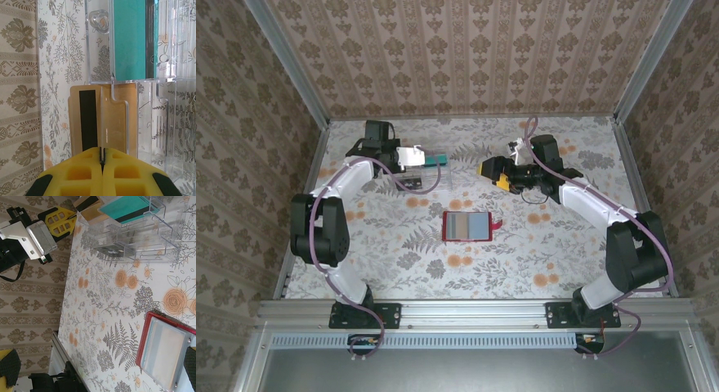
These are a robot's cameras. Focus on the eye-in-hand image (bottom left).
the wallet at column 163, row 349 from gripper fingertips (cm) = 20
